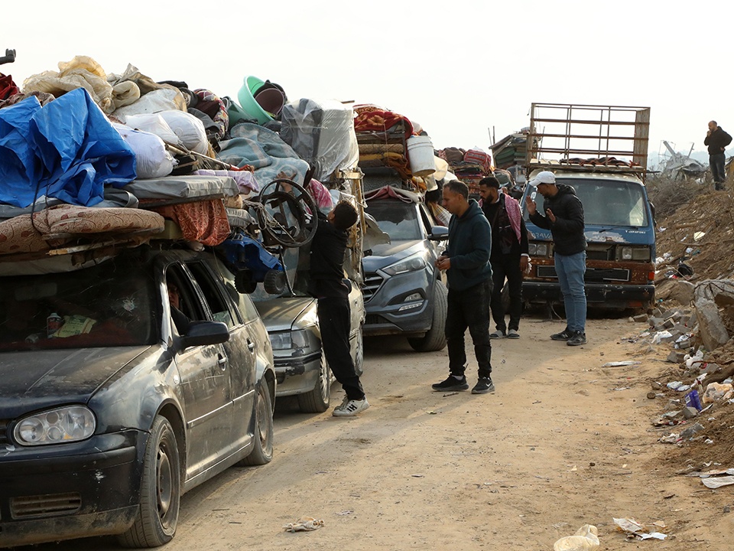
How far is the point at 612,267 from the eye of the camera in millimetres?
15759

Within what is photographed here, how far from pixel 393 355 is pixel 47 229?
27.2 ft

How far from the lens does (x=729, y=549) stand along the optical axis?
4.93m

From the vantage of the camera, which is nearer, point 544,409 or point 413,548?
point 413,548

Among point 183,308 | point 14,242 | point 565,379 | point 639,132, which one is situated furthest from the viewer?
point 639,132

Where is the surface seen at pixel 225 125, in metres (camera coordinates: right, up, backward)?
(-1.38, 1.46, -10.08)

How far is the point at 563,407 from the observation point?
9.59 m

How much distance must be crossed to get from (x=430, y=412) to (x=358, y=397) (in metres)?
0.67

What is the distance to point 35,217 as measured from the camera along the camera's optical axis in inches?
202

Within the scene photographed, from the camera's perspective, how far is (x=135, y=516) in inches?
196

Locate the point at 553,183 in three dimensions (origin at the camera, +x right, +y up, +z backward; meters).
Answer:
(2.40, 1.19, -13.27)

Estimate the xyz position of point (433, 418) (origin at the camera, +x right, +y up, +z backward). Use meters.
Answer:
(0.59, -1.26, -9.04)

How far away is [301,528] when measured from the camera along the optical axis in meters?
5.58

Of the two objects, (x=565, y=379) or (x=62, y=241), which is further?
(x=565, y=379)

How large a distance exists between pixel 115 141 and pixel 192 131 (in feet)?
5.16

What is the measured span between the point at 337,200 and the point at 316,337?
2.22 metres

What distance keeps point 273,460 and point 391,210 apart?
265 inches

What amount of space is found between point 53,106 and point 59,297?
1.04 meters

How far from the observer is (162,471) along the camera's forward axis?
535 centimetres

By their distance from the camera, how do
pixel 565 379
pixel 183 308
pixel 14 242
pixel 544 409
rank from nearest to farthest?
pixel 14 242, pixel 183 308, pixel 544 409, pixel 565 379

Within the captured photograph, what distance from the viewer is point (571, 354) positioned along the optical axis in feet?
42.1

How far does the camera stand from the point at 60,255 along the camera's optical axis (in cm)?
560
